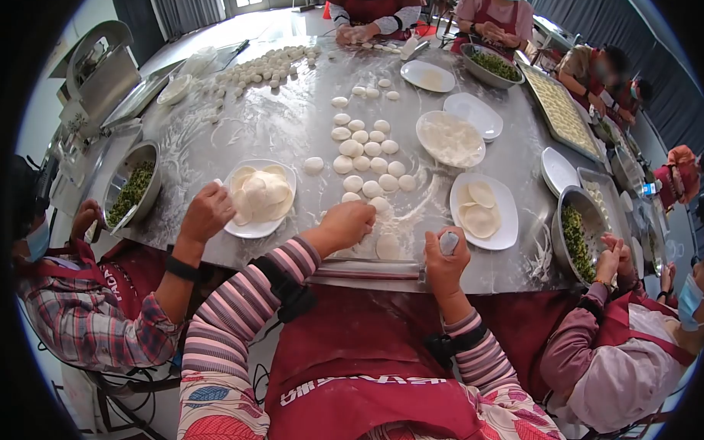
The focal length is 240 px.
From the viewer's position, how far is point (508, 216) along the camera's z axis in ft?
1.501

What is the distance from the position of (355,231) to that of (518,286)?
0.385 meters

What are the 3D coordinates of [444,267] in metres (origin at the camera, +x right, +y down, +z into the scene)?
(0.139, 0.071, 0.329)

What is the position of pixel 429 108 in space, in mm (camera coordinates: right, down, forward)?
(221, -324, 604)

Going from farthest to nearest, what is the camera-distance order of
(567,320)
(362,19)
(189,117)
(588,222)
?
(362,19)
(189,117)
(588,222)
(567,320)

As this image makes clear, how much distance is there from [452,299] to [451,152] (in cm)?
33.4

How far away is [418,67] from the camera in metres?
0.634

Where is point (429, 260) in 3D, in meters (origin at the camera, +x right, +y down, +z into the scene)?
(0.119, 0.062, 0.344)

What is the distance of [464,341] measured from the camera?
12.90 inches

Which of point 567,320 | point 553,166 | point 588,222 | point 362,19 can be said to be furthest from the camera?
point 362,19

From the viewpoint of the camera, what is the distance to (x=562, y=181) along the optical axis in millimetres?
495

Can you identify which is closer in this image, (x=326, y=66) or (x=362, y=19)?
(x=326, y=66)

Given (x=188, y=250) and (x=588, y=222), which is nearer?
(x=188, y=250)

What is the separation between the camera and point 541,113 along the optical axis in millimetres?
667

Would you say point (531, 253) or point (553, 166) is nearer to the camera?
point (531, 253)

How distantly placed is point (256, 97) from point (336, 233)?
0.563 metres

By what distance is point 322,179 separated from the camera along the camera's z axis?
0.501 m

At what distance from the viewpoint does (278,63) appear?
668 mm

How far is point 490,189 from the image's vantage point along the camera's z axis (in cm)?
48.4

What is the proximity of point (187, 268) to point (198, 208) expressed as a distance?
0.349ft

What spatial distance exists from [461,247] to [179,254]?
450 mm

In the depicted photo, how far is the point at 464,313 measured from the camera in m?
0.336

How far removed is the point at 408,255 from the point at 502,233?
0.742 feet
